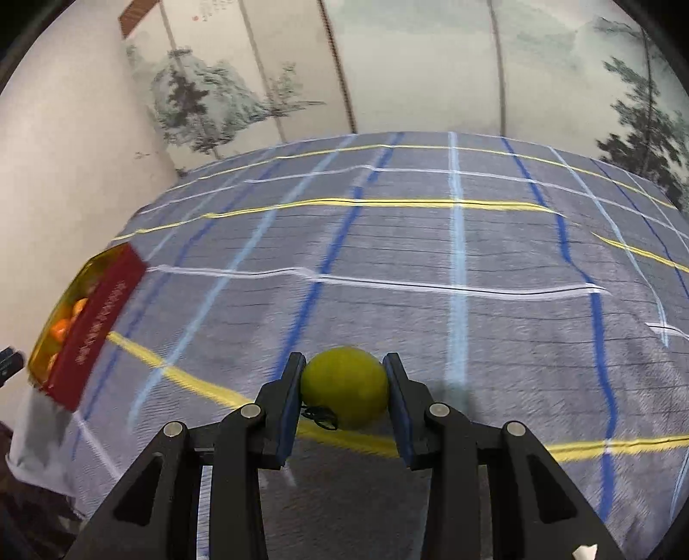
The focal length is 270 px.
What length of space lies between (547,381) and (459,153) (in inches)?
13.99

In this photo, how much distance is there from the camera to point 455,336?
0.483 feet

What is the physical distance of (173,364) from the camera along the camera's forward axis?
17.5 centimetres

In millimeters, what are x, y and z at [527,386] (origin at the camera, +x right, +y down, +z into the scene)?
(101, 52, 113)

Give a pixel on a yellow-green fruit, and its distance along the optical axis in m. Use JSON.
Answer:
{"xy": [345, 386], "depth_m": 0.093}

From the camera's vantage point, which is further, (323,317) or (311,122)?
(311,122)

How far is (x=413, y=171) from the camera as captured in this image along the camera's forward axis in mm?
313

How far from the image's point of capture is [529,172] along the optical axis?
10.76 inches

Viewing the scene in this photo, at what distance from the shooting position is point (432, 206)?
242 millimetres

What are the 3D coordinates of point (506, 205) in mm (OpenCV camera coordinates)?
(161, -85, 215)

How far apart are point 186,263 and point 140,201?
1.698 meters

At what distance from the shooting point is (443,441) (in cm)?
6.0

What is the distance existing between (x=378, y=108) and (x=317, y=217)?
669 mm

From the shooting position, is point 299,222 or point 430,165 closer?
point 299,222

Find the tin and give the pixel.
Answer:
(97, 319)

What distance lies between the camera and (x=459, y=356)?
138mm

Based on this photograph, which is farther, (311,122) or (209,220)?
(311,122)

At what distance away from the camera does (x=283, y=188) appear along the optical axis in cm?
35.6

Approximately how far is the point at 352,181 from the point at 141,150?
186.1 cm
